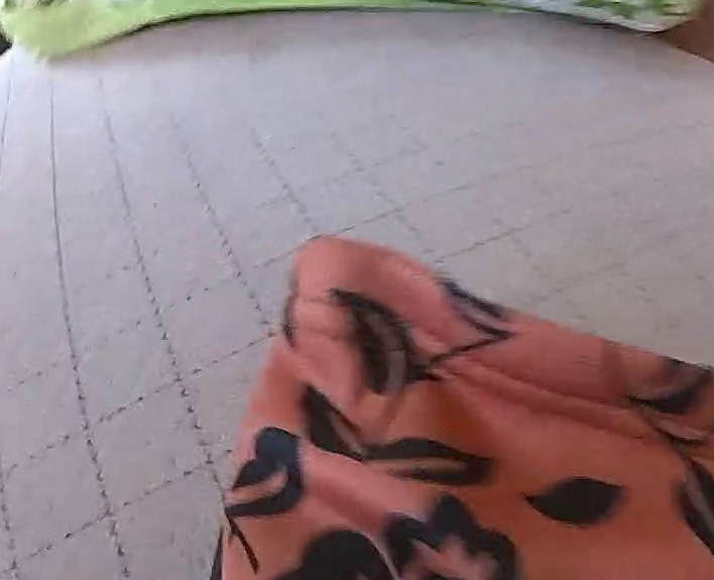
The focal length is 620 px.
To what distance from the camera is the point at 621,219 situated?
0.257m

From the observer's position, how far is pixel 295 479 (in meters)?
0.136

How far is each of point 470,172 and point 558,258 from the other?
6.5cm

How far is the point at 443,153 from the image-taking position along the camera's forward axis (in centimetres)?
28.9

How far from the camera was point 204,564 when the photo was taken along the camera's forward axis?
149 millimetres

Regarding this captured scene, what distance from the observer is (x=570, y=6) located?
15.09 inches

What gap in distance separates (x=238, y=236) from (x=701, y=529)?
0.641 feet

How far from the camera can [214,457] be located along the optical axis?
0.174m

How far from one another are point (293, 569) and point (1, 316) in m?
0.179

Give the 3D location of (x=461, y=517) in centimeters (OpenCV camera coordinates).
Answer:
(2.3, 4.9, 12.8)

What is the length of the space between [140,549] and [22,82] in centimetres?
41.5

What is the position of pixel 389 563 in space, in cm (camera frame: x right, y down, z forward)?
(0.7, 5.7, 12.2)

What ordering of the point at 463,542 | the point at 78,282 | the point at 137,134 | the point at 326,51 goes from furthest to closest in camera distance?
the point at 326,51
the point at 137,134
the point at 78,282
the point at 463,542

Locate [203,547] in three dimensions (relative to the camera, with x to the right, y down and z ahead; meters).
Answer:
(-0.042, 0.068, 0.153)

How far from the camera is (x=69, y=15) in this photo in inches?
15.06

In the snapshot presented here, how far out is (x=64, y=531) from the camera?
0.157 metres

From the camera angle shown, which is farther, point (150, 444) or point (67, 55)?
point (67, 55)

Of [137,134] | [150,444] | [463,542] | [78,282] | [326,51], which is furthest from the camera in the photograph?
[326,51]

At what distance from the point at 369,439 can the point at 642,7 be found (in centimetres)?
39.4

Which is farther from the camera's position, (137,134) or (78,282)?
(137,134)

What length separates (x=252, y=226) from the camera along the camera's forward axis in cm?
25.2

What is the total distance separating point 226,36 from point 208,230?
0.241 metres

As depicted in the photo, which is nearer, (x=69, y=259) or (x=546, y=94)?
(x=69, y=259)
